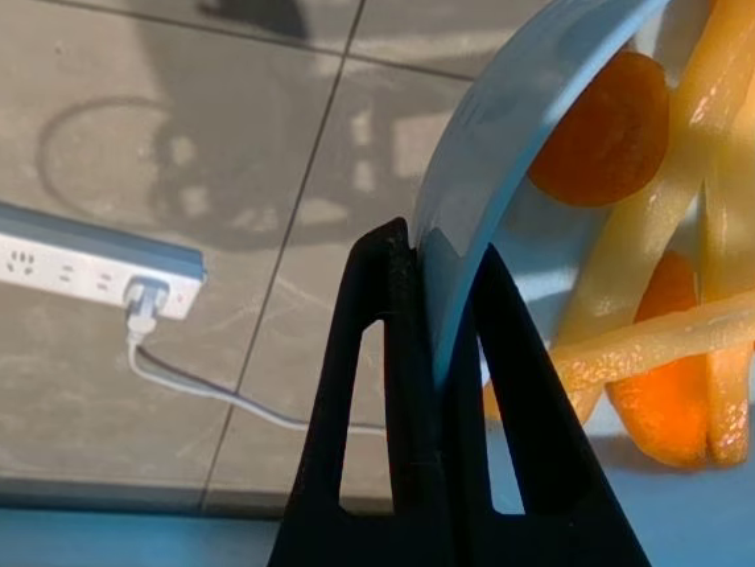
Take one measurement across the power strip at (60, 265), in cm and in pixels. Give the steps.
Physical size ≈ 6.1 cm
Opposite edges: (55, 292), (71, 221)
Size in pixels = sqrt((71 - 55)^2 + (292 - 221)^2) = 73 px
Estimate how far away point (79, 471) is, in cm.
98.2
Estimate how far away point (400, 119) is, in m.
0.64
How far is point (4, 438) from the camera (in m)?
0.92
